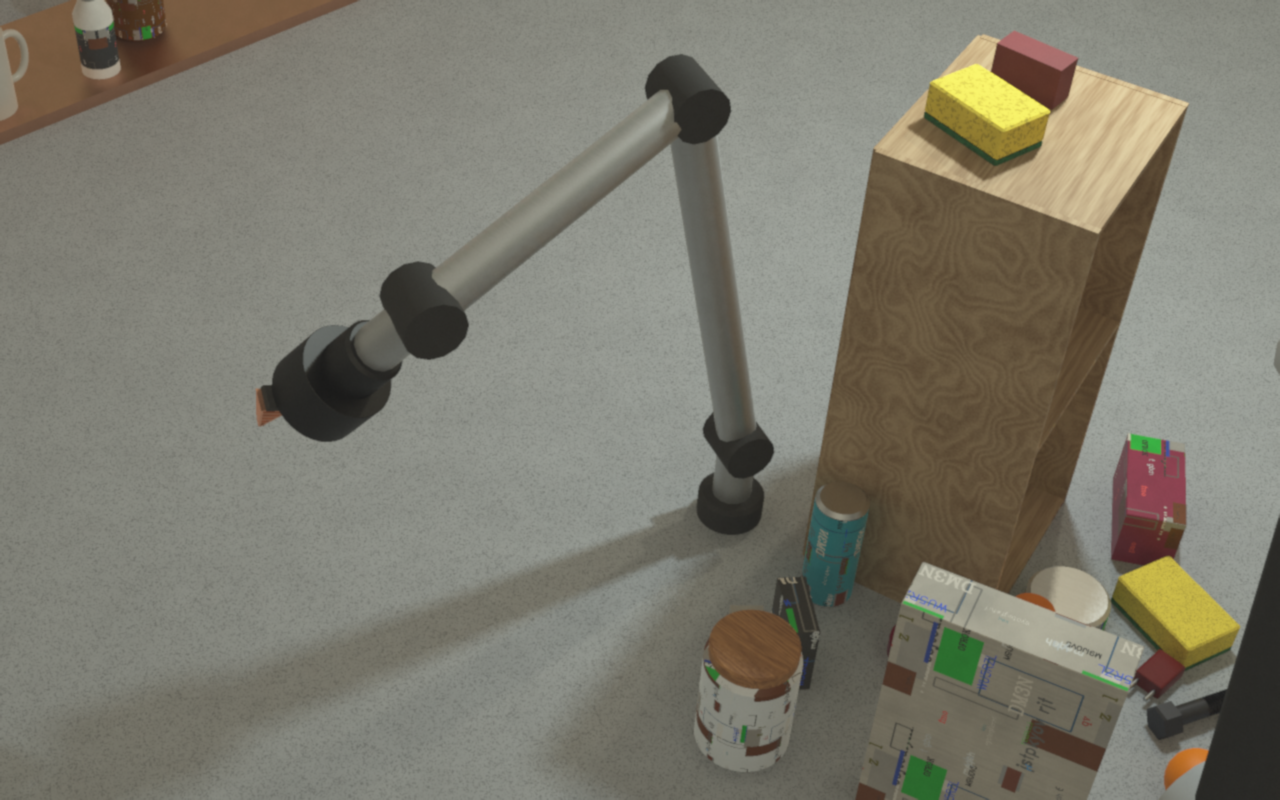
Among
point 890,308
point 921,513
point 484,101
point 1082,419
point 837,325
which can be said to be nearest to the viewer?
point 890,308

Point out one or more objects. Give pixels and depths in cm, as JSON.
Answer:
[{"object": "bolt", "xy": [1182, 714], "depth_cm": 168.3}, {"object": "box", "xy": [1148, 500], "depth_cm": 183.1}]

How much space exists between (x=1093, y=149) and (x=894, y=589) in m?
0.507

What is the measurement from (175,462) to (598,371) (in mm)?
482

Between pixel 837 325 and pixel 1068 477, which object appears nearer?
pixel 1068 477

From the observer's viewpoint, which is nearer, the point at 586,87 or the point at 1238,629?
the point at 1238,629

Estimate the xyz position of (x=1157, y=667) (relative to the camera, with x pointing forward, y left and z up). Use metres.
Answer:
(1.732, -0.506, -0.262)

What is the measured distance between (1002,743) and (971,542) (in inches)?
11.06

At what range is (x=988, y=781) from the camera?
1496 millimetres

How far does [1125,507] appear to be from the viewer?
183.0 centimetres

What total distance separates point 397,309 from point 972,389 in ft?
1.772

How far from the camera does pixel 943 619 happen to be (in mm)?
1405

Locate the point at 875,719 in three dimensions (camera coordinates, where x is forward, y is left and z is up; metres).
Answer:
(1.514, -0.201, -0.273)

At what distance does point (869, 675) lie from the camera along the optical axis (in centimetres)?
172.7

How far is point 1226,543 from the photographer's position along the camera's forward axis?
1.890 metres

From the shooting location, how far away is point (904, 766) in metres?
1.534

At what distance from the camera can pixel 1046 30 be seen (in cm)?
267.3

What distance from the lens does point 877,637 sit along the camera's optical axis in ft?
5.788
